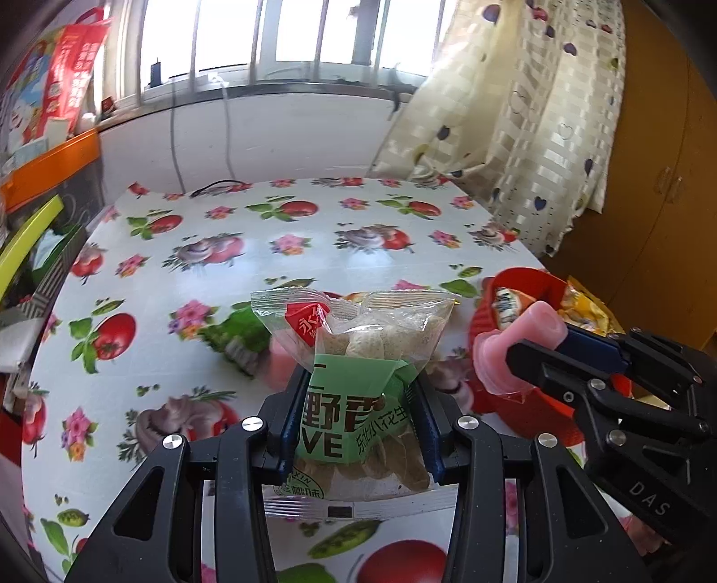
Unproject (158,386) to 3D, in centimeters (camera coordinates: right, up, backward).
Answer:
(-17.5, -7.5, -18.9)

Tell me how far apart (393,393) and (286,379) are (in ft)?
0.457

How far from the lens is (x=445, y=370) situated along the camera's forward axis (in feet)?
0.802

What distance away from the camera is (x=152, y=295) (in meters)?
0.263

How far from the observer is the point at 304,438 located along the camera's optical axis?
77mm

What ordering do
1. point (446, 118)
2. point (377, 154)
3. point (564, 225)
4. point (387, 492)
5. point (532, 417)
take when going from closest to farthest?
point (387, 492) → point (532, 417) → point (446, 118) → point (377, 154) → point (564, 225)

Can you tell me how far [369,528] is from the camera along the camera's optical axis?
0.141 meters

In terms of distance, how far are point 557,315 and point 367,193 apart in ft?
1.582

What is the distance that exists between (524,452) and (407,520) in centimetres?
13.8

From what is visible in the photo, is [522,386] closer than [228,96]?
Yes

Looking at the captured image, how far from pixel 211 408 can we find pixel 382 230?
0.342m

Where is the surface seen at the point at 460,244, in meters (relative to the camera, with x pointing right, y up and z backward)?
(0.171, 0.093, -0.423)

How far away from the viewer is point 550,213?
0.708 m

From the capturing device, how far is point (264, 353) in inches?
9.19

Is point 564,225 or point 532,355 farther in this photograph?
point 564,225

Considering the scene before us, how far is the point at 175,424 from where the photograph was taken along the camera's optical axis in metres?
0.171

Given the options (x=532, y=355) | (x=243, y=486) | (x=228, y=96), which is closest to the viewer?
(x=243, y=486)

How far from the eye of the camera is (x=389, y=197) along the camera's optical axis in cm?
53.1

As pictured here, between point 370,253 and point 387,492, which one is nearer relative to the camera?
point 387,492

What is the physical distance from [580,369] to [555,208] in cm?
89.3

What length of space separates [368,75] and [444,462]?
0.728m

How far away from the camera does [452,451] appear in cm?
6.9

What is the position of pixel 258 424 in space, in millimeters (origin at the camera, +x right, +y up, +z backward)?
(-29, -37, -74)
